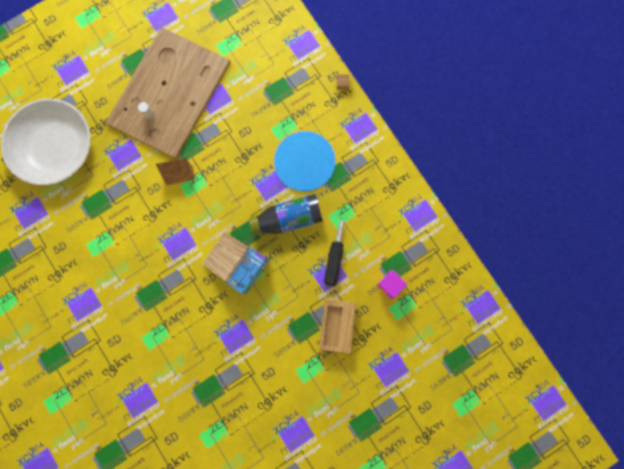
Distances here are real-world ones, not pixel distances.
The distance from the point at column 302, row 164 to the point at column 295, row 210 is 9.4 centimeters.
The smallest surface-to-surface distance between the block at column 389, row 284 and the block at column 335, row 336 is 4.5 centimeters.
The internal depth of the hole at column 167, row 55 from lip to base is 0.6 centimeters.
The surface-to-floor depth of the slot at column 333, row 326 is 1.0 centimeters.
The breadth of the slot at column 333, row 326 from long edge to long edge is 2.4 centimeters.
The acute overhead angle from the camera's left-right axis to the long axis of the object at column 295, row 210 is 15°.
